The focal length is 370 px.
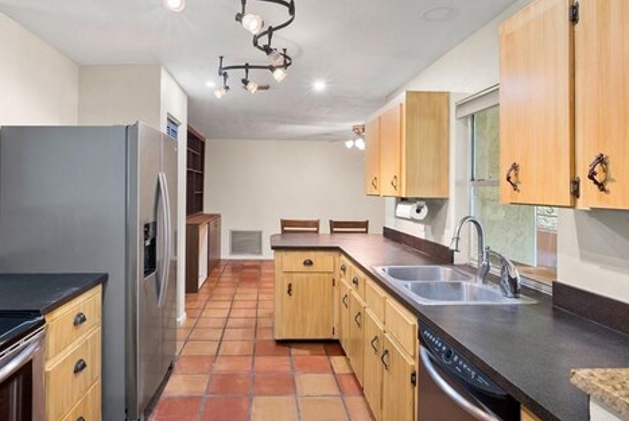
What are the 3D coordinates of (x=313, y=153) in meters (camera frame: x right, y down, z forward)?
(-0.06, -1.16, 7.34)

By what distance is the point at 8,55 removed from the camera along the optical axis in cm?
198

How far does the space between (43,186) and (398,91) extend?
318 cm

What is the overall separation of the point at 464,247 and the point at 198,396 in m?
2.04

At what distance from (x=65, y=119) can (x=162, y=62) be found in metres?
0.87

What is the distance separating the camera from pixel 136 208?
1941 mm

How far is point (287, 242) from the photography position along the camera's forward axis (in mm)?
3418

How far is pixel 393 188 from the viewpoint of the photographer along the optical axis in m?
2.91

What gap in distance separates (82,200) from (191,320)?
85.0 inches

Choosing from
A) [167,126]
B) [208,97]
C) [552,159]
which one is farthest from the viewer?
[208,97]

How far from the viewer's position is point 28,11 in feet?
6.20

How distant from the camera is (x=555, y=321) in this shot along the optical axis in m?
1.52

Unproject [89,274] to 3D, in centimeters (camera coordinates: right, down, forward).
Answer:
(-123, 35, 191)

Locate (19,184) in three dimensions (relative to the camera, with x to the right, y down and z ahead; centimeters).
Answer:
(-163, -15, 187)

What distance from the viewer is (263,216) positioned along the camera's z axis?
7.21 metres

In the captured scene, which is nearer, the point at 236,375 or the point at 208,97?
the point at 236,375

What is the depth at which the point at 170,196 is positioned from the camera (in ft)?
8.62

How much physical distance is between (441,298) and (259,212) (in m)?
5.33

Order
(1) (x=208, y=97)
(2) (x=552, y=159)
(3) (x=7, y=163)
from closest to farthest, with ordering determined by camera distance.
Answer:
(2) (x=552, y=159) < (3) (x=7, y=163) < (1) (x=208, y=97)

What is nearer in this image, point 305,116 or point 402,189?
point 402,189

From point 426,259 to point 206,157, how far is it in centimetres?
531

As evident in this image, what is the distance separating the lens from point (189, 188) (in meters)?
5.76
